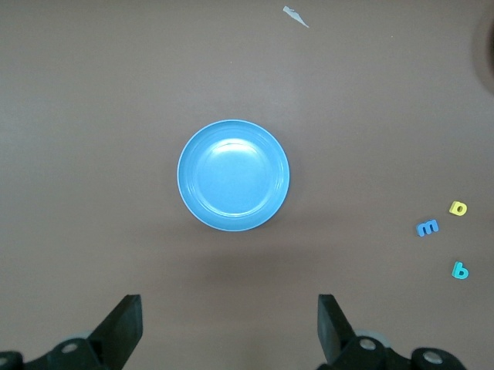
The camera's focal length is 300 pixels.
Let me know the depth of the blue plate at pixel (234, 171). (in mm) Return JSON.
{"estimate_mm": 545}
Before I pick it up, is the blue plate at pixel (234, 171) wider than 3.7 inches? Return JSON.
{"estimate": true}
